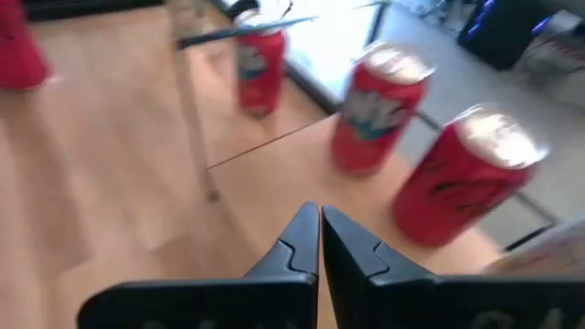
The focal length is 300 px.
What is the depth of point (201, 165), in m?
0.356
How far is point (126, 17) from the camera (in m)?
0.535
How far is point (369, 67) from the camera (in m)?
0.232
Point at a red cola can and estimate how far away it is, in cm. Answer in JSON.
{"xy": [484, 155], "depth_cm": 18.7}
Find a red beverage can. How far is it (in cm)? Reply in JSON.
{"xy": [387, 91], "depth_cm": 22.9}
